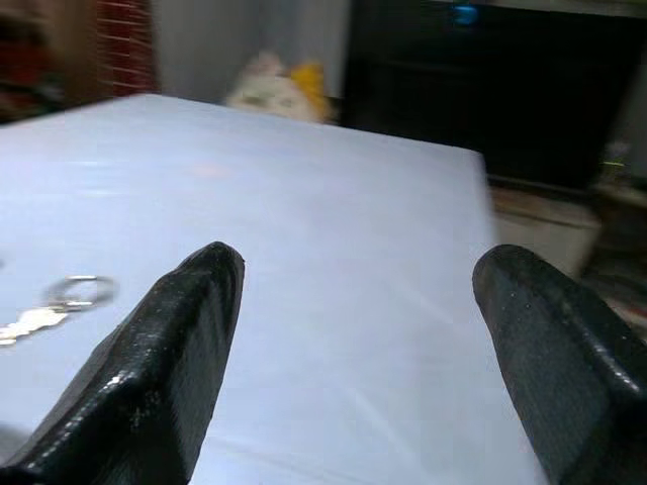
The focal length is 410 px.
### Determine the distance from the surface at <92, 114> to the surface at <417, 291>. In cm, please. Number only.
78.3

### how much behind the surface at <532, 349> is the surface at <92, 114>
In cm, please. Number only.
75.8

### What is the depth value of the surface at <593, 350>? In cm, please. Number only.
6.1

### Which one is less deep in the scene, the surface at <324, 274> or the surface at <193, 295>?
surface at <193, 295>

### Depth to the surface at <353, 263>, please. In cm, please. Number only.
39.3

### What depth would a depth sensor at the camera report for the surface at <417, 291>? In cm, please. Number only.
36.1

